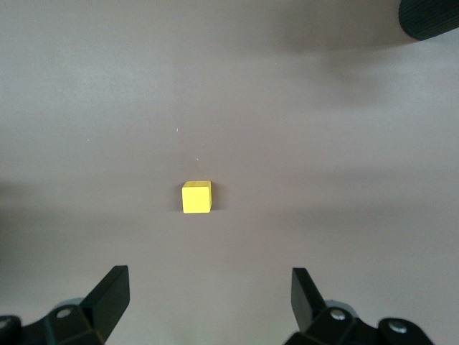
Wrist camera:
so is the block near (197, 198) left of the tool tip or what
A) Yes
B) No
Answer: A
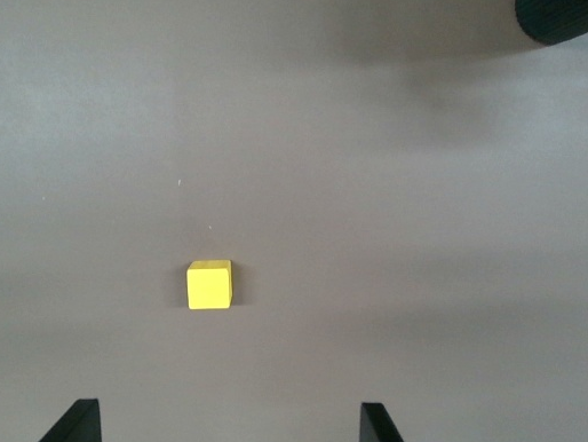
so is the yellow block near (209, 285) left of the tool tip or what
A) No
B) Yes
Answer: B
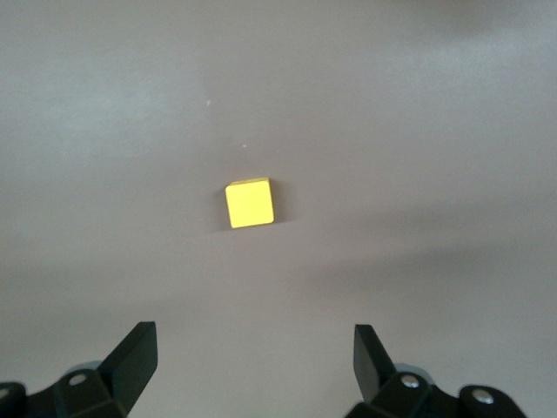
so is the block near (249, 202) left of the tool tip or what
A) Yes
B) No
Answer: A
